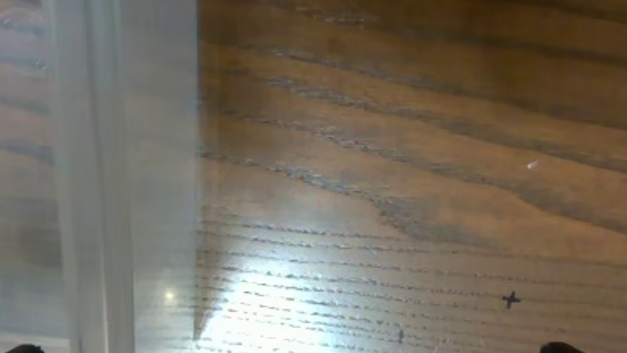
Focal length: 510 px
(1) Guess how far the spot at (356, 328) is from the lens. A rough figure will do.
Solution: Approximately 18 cm.
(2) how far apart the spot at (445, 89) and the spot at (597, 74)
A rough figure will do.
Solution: Approximately 4 cm.
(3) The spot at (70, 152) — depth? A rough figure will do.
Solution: Approximately 16 cm.
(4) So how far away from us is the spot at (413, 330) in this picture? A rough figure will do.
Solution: Approximately 18 cm.
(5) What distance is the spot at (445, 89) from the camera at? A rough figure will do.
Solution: Approximately 16 cm.
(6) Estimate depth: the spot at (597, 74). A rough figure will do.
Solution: Approximately 16 cm.
